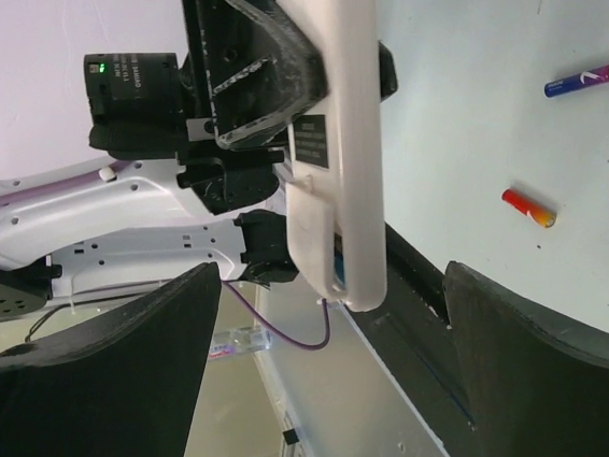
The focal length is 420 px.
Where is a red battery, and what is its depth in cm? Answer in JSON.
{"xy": [543, 216], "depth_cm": 29.7}
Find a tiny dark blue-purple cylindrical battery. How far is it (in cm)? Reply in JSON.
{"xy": [602, 75], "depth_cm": 25.1}
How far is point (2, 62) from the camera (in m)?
0.592
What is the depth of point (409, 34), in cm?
42.3
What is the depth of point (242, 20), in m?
0.174
